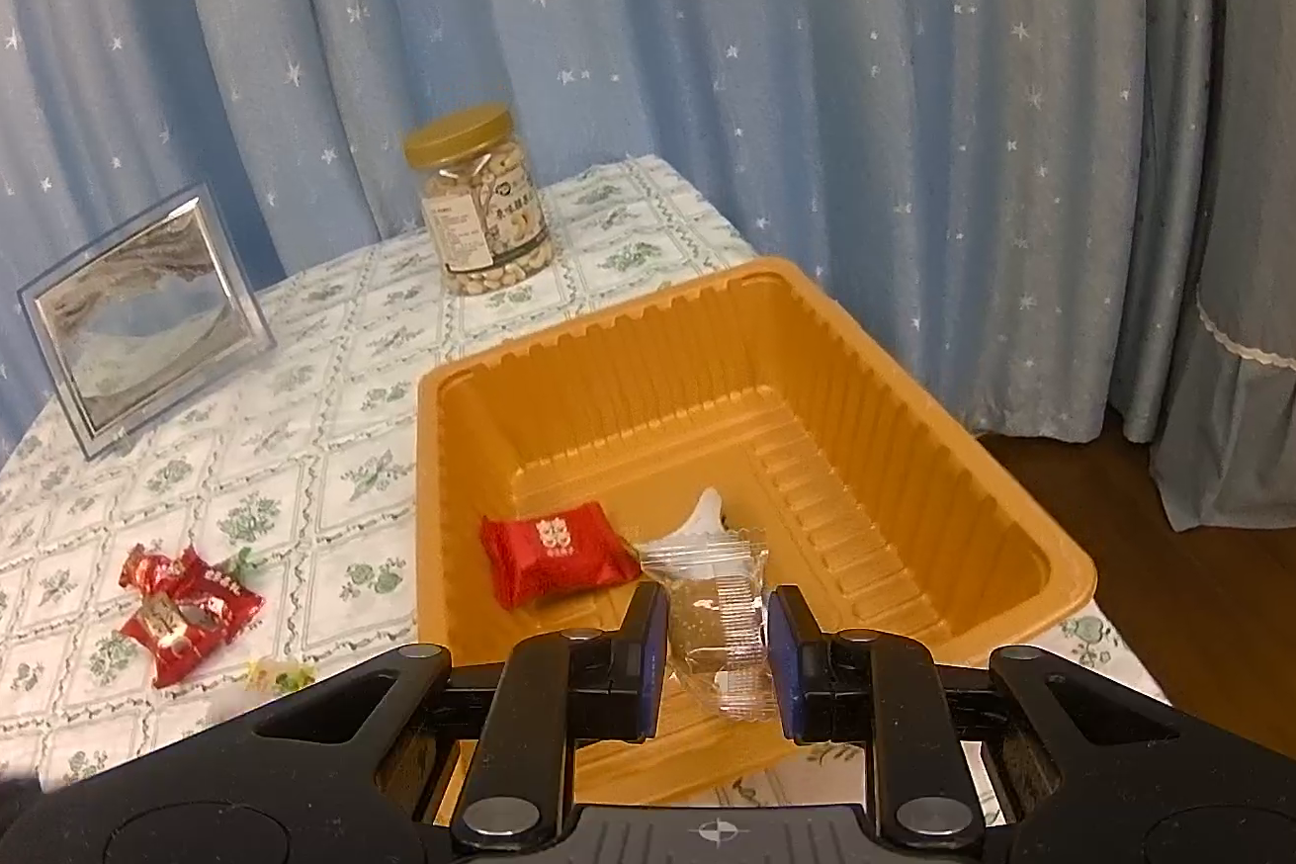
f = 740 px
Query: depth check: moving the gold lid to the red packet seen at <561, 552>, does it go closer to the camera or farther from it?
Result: Closer.
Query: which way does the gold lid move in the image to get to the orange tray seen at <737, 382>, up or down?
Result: Down.
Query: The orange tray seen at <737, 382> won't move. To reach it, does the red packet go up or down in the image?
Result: Up.
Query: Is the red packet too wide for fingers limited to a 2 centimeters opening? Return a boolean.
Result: True
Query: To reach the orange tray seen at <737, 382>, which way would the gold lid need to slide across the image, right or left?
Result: Right.
